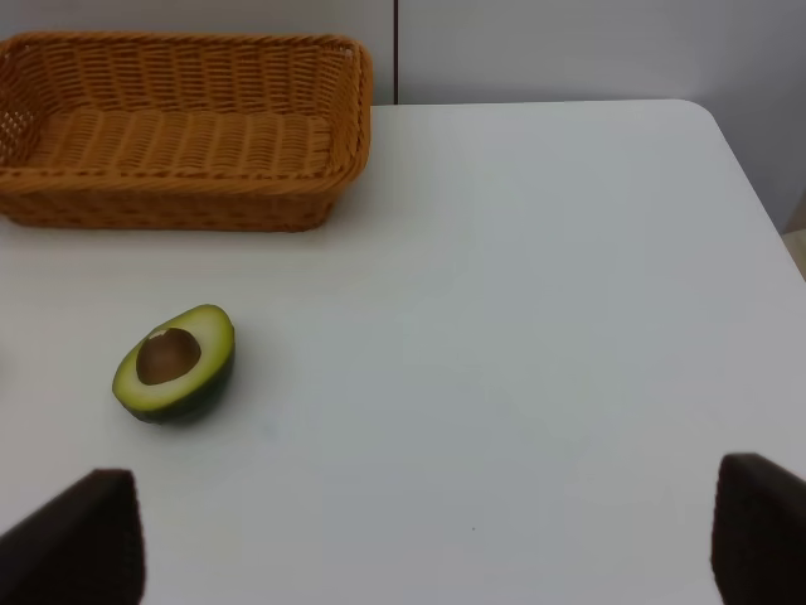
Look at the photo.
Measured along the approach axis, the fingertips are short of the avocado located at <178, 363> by 29 cm.
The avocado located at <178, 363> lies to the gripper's left.
